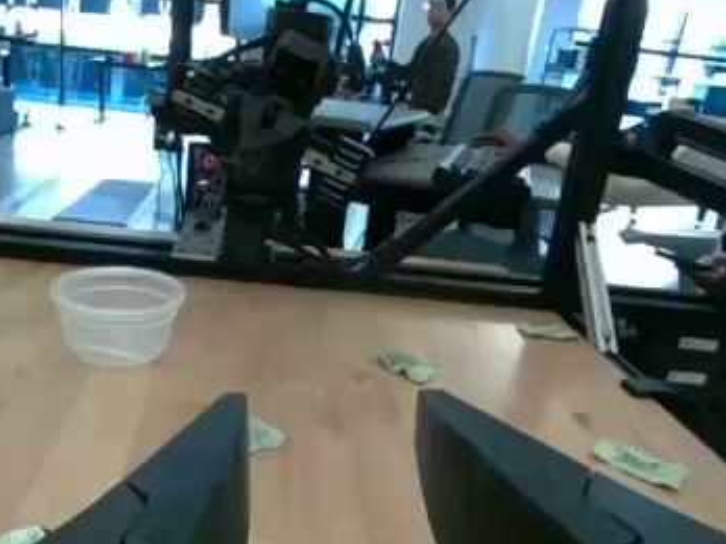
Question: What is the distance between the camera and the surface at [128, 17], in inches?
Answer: 167.7in

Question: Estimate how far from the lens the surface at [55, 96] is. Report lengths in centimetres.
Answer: 434.4cm

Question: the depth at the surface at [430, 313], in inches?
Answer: 28.8in

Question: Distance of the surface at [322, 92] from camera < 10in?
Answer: no

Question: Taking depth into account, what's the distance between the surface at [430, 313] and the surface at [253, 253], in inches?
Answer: 8.1in

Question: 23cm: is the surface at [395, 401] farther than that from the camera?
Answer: yes

